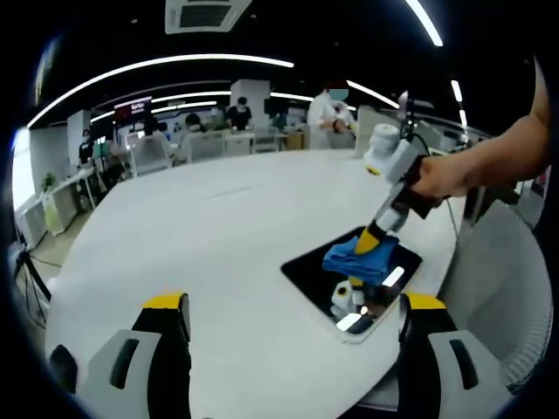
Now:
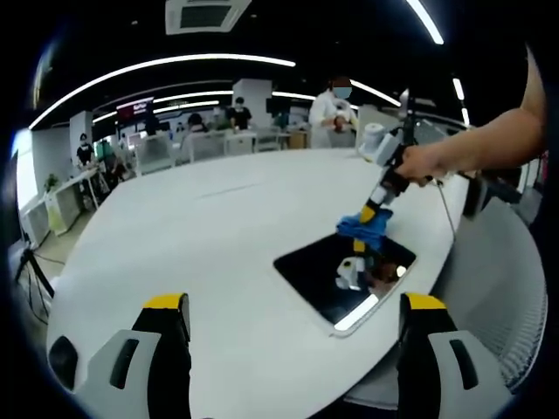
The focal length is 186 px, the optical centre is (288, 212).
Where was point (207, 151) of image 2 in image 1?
[205, 151]
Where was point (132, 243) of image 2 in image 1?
[130, 246]
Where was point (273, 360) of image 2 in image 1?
[285, 369]
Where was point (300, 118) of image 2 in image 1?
[297, 119]
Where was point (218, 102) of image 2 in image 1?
[216, 102]
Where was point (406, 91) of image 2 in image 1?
[405, 93]
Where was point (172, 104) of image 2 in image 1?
[170, 104]
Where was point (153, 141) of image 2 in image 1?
[149, 142]
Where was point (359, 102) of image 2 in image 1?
[356, 103]
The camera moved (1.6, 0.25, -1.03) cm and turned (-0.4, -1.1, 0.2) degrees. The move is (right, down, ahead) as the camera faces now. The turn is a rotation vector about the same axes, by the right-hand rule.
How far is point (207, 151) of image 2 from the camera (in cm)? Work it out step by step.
Match in image 1: (205, 151)
Lens distortion: too large to triangulate
Estimated depth ~ 190.2 cm
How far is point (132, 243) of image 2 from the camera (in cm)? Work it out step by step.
Match in image 1: (130, 246)
Lens distortion: too large to triangulate
Estimated depth ~ 31.4 cm
